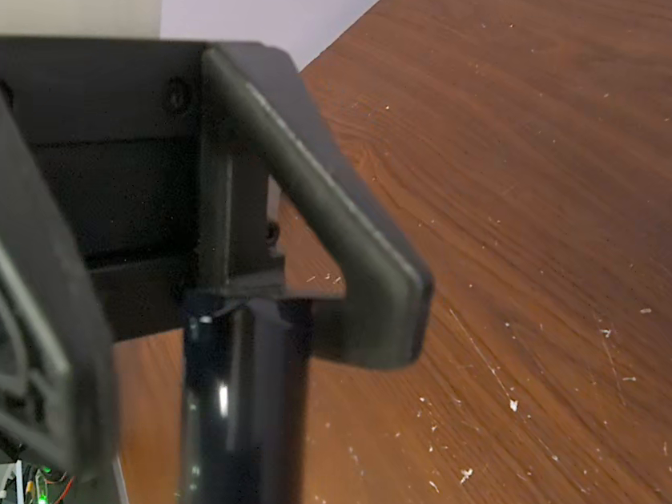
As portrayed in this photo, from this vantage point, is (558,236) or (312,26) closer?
(558,236)

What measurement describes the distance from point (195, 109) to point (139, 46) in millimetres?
21

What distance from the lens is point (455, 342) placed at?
1.334 feet

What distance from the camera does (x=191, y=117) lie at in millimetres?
134

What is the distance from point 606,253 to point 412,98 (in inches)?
9.83

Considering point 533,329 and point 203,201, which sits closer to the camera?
point 203,201

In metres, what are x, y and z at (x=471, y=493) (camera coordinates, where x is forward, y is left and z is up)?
(0.343, -0.077, -0.136)

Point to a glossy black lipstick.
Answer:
(243,441)

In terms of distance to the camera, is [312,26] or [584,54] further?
[312,26]

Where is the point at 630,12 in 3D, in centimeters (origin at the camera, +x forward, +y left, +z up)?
(53.1, -23.3, 18.4)

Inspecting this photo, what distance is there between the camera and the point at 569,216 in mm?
434

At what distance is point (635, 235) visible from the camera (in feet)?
1.34

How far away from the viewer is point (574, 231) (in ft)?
1.40

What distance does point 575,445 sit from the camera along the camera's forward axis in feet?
1.12

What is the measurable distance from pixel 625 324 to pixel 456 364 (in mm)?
97

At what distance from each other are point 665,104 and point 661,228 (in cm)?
10.6

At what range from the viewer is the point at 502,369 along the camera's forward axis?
15.11 inches

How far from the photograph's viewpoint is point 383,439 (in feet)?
1.25
